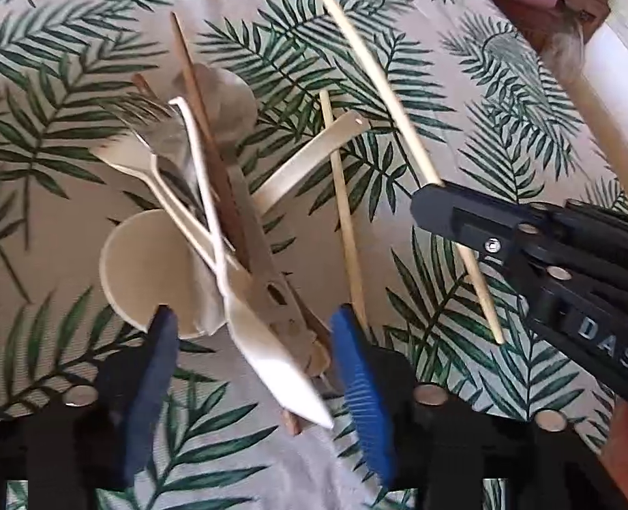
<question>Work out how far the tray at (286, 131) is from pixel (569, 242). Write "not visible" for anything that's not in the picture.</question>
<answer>not visible</answer>
<question>Camera-to-round cream spoon at (142, 265) range? Write "not visible" for anything that's not in the picture.</question>
<answer>14.4 centimetres.</answer>
<question>At which pixel can you see a white spoon bowl, and how far away, in centimetres? Write "not visible" for anything that's not in the picture.</question>
<answer>(278, 361), 13.0 centimetres</answer>
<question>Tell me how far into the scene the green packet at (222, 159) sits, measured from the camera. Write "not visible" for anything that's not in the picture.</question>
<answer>not visible</answer>
